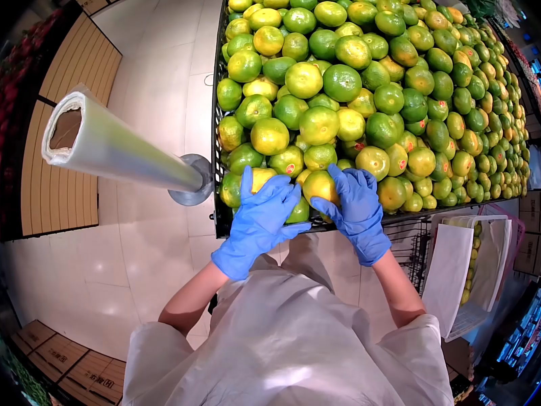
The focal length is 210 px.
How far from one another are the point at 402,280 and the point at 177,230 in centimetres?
133.7

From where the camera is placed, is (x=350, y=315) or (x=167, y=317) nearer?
(x=167, y=317)

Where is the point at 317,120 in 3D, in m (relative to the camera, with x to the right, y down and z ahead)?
(0.071, -0.126, 0.294)

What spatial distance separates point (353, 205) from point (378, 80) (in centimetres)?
23.9

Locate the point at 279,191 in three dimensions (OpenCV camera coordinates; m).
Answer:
(0.013, -0.017, 0.310)

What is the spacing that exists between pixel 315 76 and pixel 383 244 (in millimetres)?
287

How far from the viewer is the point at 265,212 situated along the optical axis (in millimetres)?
307

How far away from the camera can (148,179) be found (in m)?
0.21

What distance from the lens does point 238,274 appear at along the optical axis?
0.31 metres

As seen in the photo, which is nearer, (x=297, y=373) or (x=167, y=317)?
(x=297, y=373)

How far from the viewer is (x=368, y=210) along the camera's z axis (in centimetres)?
28.3

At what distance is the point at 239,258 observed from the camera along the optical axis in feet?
0.99

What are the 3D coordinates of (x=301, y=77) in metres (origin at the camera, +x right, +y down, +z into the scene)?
(0.048, -0.200, 0.285)

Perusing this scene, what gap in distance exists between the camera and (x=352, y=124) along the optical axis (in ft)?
1.03

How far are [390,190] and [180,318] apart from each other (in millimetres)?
449

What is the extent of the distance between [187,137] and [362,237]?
4.412 feet

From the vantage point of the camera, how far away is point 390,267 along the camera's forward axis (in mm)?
280

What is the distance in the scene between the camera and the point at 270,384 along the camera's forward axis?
143 millimetres

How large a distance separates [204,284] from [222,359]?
0.15 m

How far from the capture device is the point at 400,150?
33.4 centimetres

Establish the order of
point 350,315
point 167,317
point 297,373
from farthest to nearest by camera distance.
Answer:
point 350,315
point 167,317
point 297,373

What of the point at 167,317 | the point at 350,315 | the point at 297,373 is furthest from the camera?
the point at 350,315
